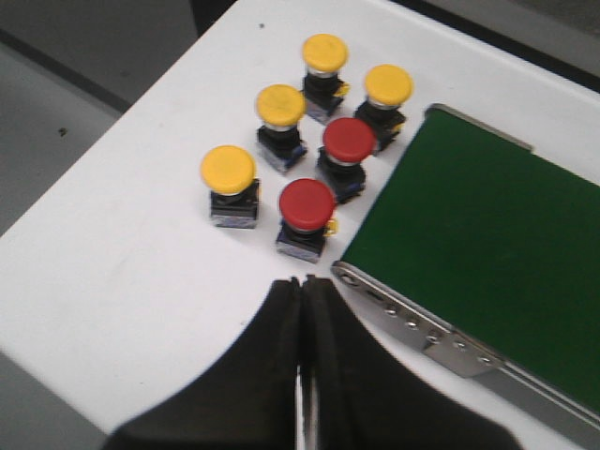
### To grasp the red button located at (307,203), what opening width is needed? A rough figure will do.
0.04 m.

### width of the yellow button located at (228,168)?
[A] 0.07 m
[B] 0.04 m
[C] 0.02 m
[D] 0.01 m
[B] 0.04 m

